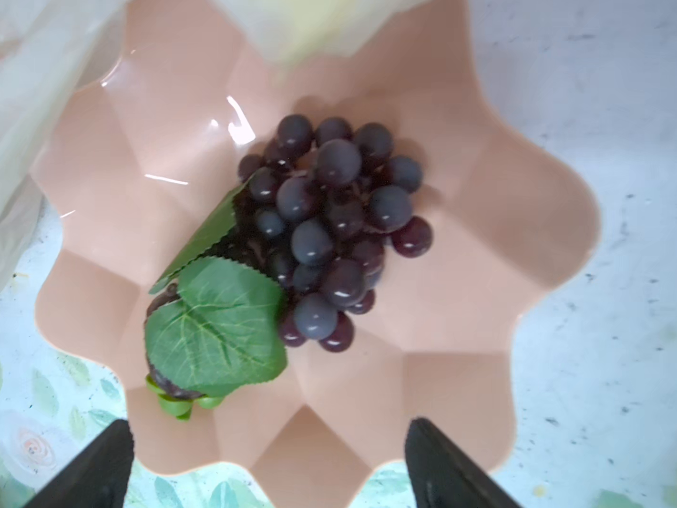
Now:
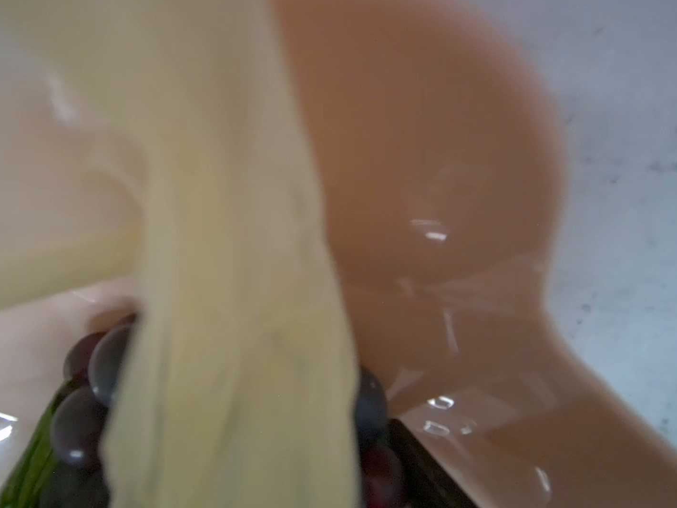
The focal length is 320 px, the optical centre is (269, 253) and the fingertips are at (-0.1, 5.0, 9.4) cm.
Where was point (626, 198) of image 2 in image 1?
[553, 61]
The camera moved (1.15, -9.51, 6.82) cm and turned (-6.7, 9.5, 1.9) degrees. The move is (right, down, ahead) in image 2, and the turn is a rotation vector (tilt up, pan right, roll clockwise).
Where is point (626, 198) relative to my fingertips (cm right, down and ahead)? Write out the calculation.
Same point in image 1: (553, 61)
Lens distortion: small, but non-square pixels can throw off triangulation
Depth ≈ 8.6 cm
Right of the camera = (x - centre x) * depth / focal length = (626 - 269) * 8.6 / 320 = 9.6 cm
Down from the camera = (y - centre y) * depth / focal length = (198 - 253) * 8.6 / 320 = -1.5 cm
From the fingertips = (right, down, depth) - fingertips = (9.6, -1.5, 8.6) - (-0.1, 5.0, 9.4) = (9.7, -6.5, -0.8) cm
Between the fingers? no
